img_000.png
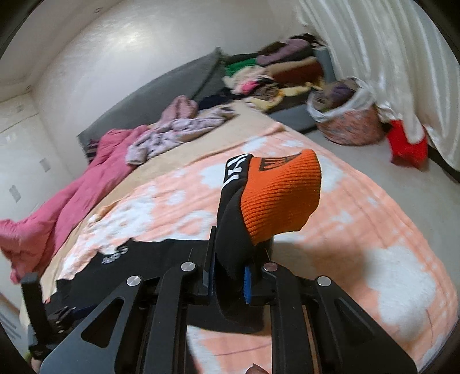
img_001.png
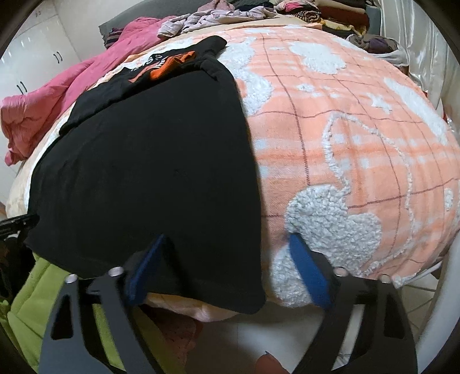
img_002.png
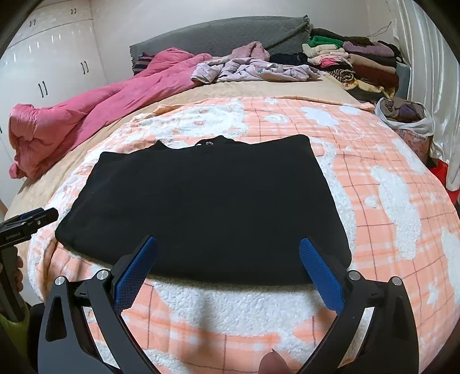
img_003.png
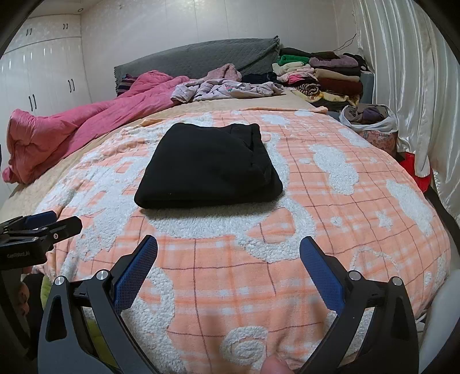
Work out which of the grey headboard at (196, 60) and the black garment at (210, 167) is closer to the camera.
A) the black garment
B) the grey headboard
A
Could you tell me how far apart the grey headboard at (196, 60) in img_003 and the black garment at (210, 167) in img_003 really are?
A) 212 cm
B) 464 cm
A
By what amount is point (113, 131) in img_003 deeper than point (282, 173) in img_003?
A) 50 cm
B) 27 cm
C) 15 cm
A
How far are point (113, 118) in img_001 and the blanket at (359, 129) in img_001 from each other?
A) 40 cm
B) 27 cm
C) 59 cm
B
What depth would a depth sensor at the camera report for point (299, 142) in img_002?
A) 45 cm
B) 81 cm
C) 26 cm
C
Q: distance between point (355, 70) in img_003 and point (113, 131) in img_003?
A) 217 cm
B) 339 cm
A
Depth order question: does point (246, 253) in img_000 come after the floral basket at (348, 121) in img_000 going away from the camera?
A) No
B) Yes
A
